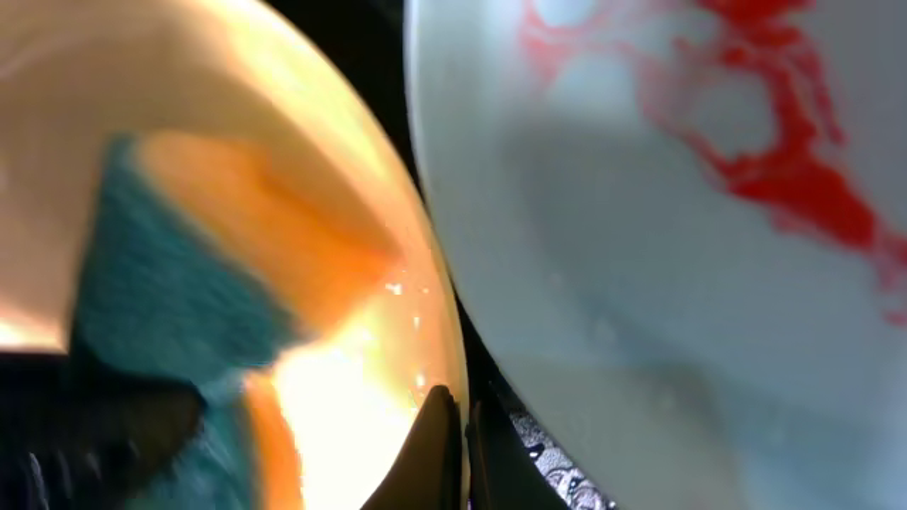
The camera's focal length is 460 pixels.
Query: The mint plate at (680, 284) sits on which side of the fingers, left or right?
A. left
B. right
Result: B
